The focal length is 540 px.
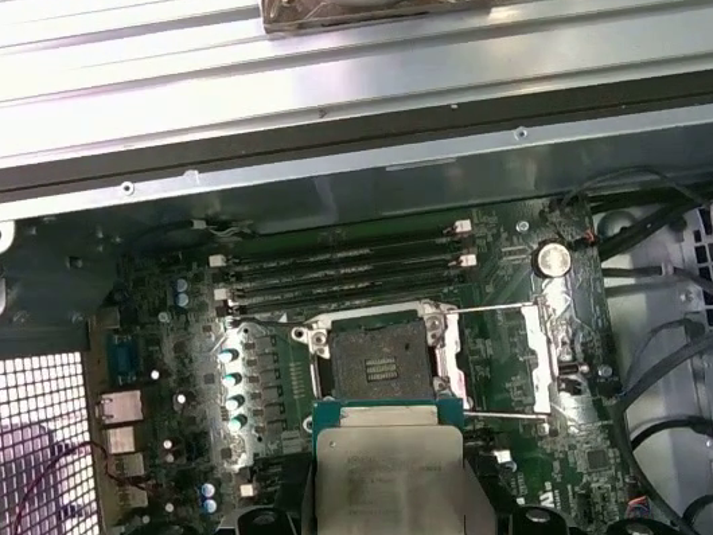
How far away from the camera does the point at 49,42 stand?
373mm

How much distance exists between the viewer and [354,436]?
0.15 meters

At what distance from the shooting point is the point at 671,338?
33.6cm

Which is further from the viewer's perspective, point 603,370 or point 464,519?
point 603,370

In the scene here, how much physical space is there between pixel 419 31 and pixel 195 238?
208mm

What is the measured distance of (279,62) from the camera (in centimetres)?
37.0

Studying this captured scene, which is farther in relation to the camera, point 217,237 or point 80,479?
point 217,237

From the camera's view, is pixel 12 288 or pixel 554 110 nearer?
pixel 554 110

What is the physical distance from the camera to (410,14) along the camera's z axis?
1.210 ft

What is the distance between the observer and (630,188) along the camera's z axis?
1.122 ft

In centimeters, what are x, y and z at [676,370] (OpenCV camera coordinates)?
(20.3, 6.5, 33.5)

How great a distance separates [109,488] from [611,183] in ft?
1.14

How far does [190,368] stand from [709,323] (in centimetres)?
32.3

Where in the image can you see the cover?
[540, 355]

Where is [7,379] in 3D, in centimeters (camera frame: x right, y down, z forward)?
(-15.4, 4.9, 23.2)

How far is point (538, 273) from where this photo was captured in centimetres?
32.6

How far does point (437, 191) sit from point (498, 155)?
89 mm

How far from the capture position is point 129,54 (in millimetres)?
372
